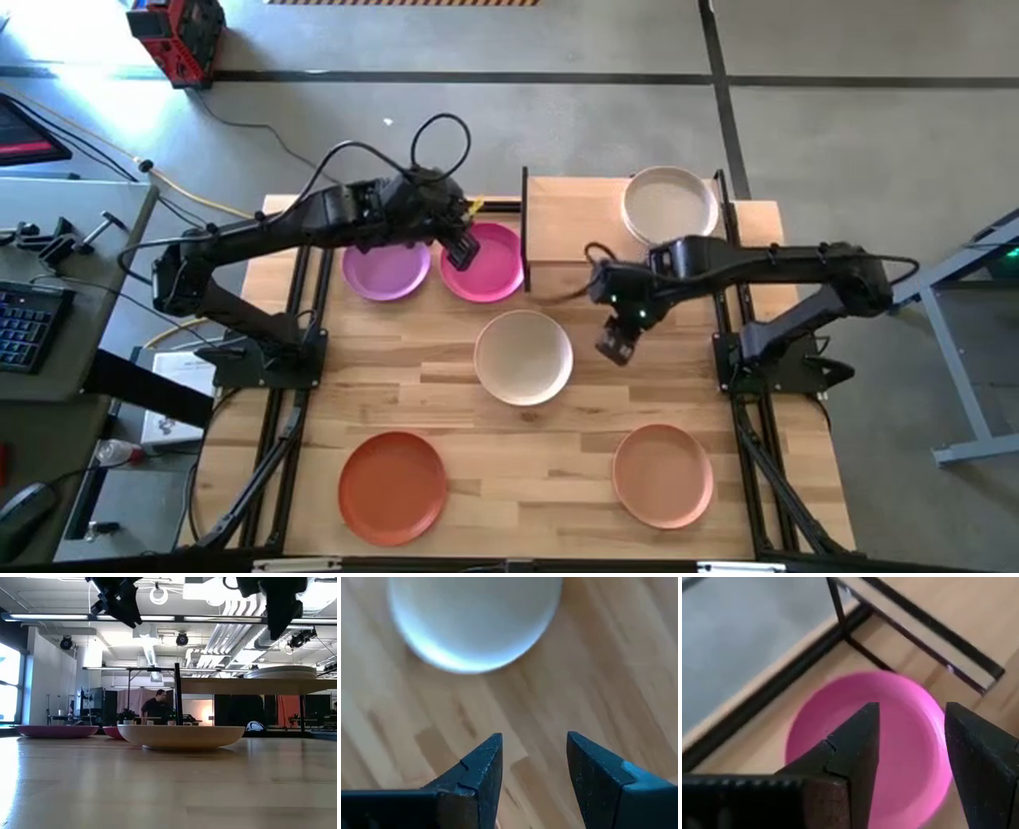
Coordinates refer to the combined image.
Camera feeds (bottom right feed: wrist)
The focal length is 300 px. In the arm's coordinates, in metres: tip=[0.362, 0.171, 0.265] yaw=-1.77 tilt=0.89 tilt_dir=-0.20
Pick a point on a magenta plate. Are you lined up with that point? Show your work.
Magenta plate: at (906, 745)
Going straight down, the gripper lands at: (899, 803)
Offset right in the image ≈ 0.009 m
Offset up in the image ≈ 0.065 m
Image right, in the arm's axes = (cos(yaw), sin(yaw)) = (cos(-1.77), sin(-1.77)) = (-0.198, -0.980)
Image up, in the arm's axes = (-sin(yaw), cos(yaw)) = (0.980, -0.198)
Move = offset right × image right + offset up × image up = 0.009 × (-0.198, -0.980) + 0.065 × (0.980, -0.198) = (0.062, -0.022) m
New position = tip + move = (0.362, 0.171) + (0.062, -0.022) = (0.424, 0.149) m
Distance to move = √(0.062² + (-0.022)²) = 0.066 m
Lined up (within 0.02 m)? 0.066 ≥ 0.02, so no
